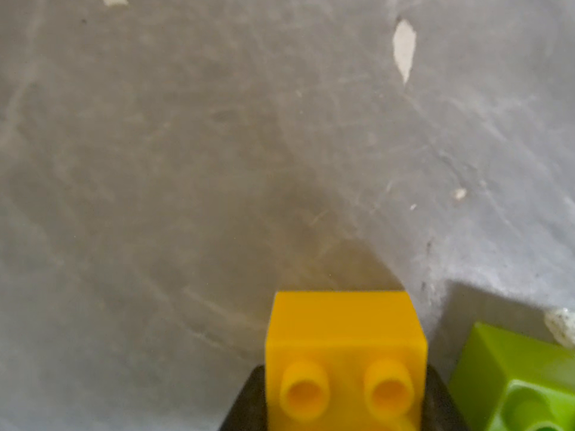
Suppose a grasp at the current spot misses the lime green lego @ column 550, row 420. Seen from the camera, which side of the empty grasp is the lime green lego @ column 550, row 420 on, left or right?
right
In a top-to-bottom list of what's in the photo, would the lime green lego @ column 550, row 420 be placed ahead of the yellow brick @ column 347, row 348?
no
Suppose a toy car drives from the lime green lego @ column 550, row 420 straight to the photo's right side. Does it have to cross the middle of the photo?
no
